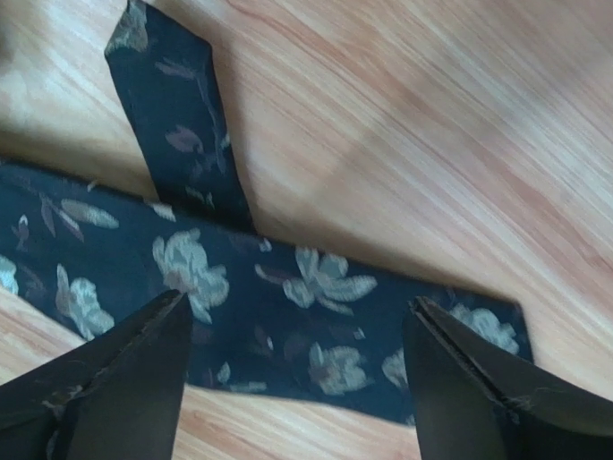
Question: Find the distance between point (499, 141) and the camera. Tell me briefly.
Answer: The z-distance from the camera to point (499, 141) is 18.2 centimetres.

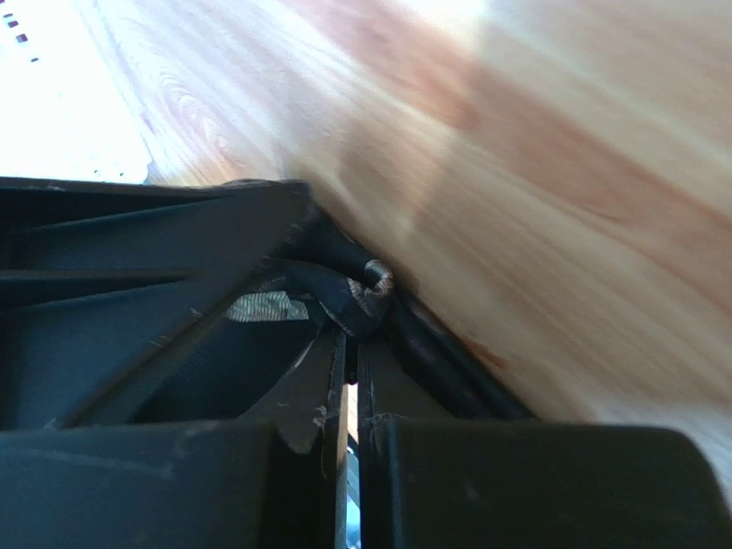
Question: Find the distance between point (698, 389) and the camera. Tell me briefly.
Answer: The z-distance from the camera to point (698, 389) is 7.7 centimetres.

